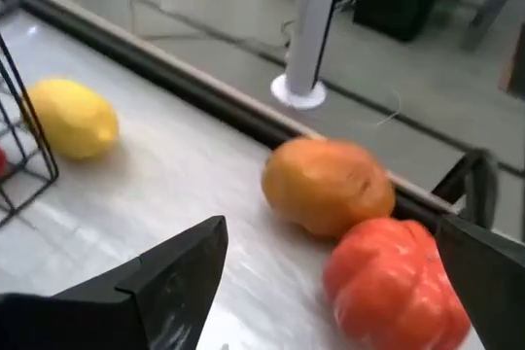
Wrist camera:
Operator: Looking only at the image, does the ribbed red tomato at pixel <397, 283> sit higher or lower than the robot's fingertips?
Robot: The ribbed red tomato at pixel <397, 283> is lower in the image.
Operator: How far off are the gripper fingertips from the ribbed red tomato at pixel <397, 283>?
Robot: I estimate 2.7 in.
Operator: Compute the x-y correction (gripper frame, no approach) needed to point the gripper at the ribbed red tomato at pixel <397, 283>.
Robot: The gripper should go 1.4 in right and 1.9 in down.
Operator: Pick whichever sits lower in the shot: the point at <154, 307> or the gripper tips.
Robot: The point at <154, 307> is lower in the shot.
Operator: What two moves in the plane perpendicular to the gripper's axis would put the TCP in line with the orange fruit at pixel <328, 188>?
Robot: To center the orange fruit at pixel <328, 188> on the tool axis, the gripper moves 0.2 in right and 0.8 in down.
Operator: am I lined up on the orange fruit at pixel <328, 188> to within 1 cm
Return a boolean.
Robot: False
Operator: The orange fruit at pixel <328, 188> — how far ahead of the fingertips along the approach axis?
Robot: Close to 3.4 in.
